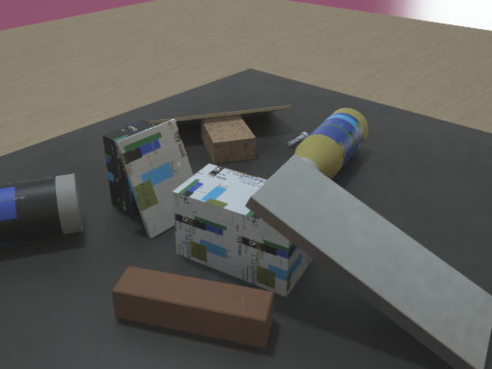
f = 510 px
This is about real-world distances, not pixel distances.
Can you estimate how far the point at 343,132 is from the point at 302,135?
Approximately 78 millimetres.
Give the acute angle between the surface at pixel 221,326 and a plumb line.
Approximately 0 degrees.
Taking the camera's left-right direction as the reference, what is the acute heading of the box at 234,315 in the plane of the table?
Approximately 13 degrees.
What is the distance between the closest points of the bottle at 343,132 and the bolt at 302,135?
Approximately 22 millimetres.
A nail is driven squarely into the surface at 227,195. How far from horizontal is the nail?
Approximately 90 degrees.
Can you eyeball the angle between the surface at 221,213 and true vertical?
Approximately 1 degree.
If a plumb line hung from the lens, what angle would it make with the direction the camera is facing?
Approximately 59 degrees.
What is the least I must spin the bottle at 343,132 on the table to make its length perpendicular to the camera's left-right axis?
Approximately 29 degrees.
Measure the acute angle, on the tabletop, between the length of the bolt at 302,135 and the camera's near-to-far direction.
Approximately 43 degrees.
